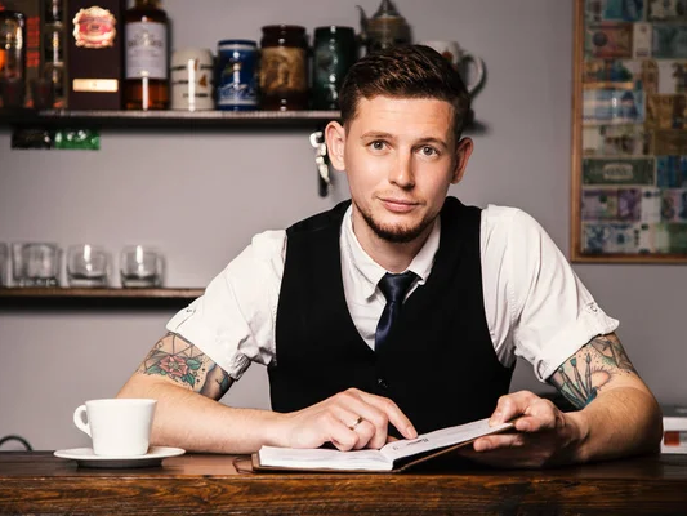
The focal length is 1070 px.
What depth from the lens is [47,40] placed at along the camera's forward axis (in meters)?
2.94

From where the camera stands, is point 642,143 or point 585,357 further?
point 642,143

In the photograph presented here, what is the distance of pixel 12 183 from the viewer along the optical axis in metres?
3.11

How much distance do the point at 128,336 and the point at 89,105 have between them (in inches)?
26.8

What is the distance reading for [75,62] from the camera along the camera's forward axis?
9.66 ft

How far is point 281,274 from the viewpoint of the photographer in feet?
6.36

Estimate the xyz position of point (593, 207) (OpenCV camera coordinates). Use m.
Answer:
(0.73, -0.15, 3.14)

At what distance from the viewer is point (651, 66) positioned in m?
3.13

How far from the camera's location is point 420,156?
1754 mm

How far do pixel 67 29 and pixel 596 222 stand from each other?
1.61m

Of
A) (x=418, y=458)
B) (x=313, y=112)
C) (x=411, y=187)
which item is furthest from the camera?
(x=313, y=112)

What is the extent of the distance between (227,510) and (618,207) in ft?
7.29

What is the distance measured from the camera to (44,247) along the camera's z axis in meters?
2.97

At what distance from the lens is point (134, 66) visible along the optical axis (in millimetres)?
2943

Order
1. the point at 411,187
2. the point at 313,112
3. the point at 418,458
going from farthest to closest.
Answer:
the point at 313,112 > the point at 411,187 > the point at 418,458

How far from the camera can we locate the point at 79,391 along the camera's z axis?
3.12 metres

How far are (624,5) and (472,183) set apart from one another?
691mm

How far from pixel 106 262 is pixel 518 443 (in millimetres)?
1932

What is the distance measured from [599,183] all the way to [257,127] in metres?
1.02

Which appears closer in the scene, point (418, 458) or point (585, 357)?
point (418, 458)

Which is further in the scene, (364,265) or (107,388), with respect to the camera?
(107,388)

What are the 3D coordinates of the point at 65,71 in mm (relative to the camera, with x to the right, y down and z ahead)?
(-771, -516, 2950)

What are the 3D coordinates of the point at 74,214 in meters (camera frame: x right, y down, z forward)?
(-0.79, -0.13, 3.10)
